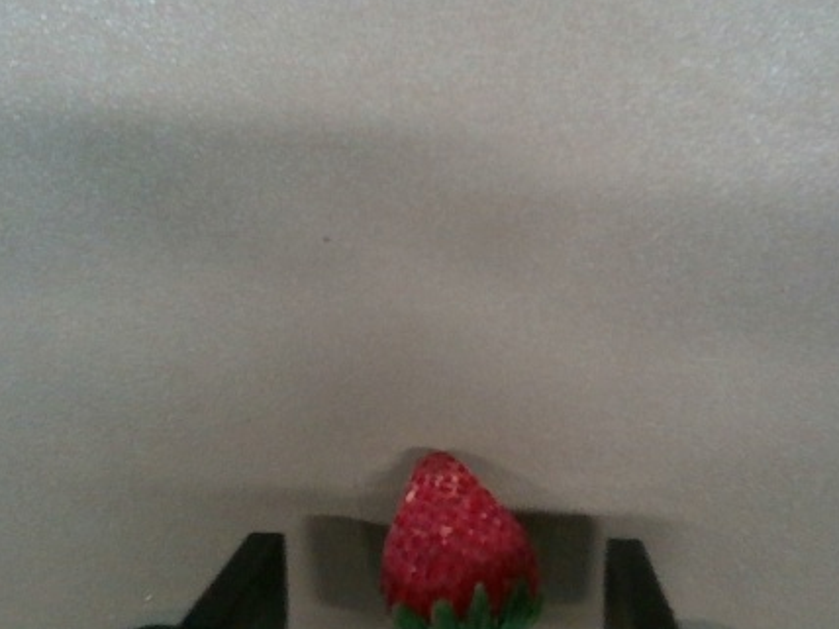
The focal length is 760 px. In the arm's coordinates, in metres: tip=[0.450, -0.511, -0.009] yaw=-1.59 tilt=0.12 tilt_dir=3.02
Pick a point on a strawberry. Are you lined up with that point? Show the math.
Strawberry: at (457, 555)
Where the gripper would land: (444, 597)
Offset right in the picture ≈ 0.005 m
Offset up in the picture ≈ 0.024 m
Picture right, in the arm's axes = (cos(yaw), sin(yaw)) = (cos(-1.59), sin(-1.59)) = (-0.019, -1.000)
Picture up, in the arm's axes = (-sin(yaw), cos(yaw)) = (1.000, -0.019)
Move = offset right × picture right + offset up × picture up = 0.005 × (-0.019, -1.000) + 0.024 × (1.000, -0.019) = (0.024, -0.005) m
Target = tip + move = (0.450, -0.511) + (0.024, -0.005) = (0.474, -0.516) m
Distance to move = √(0.024² + (-0.005)²) = 0.025 m
Lined up (within 0.02 m)? 0.025 ≥ 0.02, so no
